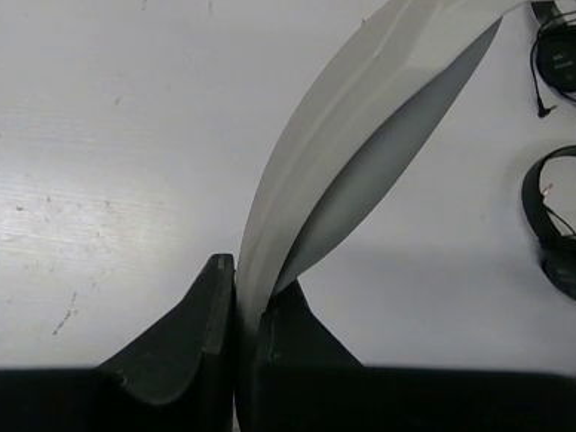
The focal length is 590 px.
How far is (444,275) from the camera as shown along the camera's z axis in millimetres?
608

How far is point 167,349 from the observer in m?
0.086

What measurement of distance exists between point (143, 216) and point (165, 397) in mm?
496

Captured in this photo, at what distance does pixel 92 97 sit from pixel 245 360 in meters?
0.485

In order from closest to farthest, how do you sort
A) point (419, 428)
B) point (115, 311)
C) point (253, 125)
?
point (419, 428)
point (115, 311)
point (253, 125)

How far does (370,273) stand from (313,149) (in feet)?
1.655

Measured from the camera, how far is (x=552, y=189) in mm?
650

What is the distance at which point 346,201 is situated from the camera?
4.13 inches

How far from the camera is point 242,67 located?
1.902 ft

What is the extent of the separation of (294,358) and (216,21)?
0.545m

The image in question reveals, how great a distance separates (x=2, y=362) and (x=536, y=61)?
0.628m

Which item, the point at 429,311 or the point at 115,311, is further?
the point at 429,311

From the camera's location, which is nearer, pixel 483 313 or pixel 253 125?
pixel 253 125

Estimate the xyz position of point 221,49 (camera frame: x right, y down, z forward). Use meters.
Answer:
(-0.066, -0.166, 0.577)

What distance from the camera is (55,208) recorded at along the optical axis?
523 mm

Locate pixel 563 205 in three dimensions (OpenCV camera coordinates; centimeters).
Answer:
(30.6, -1.2, 65.1)

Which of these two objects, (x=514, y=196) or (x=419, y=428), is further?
(x=514, y=196)

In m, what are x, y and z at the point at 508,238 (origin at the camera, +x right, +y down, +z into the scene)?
(0.237, 0.024, 0.632)

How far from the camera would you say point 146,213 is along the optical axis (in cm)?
54.2

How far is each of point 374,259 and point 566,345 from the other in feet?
0.781

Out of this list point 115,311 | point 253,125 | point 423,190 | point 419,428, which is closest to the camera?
point 419,428

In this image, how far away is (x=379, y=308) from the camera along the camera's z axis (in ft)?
1.927

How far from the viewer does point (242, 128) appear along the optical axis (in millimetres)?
573
